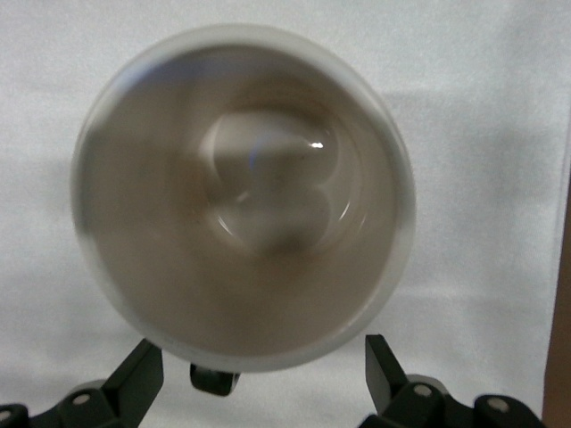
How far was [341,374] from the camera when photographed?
7.27 inches

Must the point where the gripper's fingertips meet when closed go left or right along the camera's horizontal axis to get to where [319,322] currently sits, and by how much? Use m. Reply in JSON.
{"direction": "right", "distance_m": 0.022}

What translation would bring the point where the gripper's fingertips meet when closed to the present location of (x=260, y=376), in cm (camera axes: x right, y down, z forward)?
(-0.4, 3.0, 2.8)

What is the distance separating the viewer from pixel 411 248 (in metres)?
0.168

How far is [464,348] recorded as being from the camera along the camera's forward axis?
0.173m

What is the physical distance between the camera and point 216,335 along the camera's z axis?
110 mm

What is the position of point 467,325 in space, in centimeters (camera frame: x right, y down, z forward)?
(9.0, 5.5, 17.2)

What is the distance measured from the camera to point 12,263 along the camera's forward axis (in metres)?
0.203

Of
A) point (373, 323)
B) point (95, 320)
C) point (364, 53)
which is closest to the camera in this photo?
point (364, 53)

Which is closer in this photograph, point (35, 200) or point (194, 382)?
point (194, 382)

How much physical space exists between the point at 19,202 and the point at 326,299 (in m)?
0.185

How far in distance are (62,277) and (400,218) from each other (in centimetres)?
19.1

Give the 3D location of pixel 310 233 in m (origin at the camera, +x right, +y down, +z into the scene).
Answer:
(0.011, 0.009, 0.170)

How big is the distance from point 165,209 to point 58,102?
0.334ft

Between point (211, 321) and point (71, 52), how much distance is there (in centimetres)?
16.0

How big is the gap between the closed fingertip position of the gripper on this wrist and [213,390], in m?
0.041

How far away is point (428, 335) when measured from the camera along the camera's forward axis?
175 millimetres

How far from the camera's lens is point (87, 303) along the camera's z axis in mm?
201

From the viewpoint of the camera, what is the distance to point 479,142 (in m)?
0.158

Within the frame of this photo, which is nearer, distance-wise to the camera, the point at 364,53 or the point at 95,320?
the point at 364,53

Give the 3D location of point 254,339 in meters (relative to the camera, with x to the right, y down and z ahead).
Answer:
(-0.011, 0.040, 0.111)

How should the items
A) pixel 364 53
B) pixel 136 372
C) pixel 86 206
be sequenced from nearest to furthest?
1. pixel 86 206
2. pixel 136 372
3. pixel 364 53

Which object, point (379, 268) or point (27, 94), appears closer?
point (379, 268)

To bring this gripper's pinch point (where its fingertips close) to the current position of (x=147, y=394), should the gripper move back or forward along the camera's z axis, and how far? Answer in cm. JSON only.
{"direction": "back", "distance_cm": 3.1}

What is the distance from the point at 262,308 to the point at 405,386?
2.20 inches

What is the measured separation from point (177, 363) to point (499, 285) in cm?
17.6

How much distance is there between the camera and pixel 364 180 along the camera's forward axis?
0.531 ft
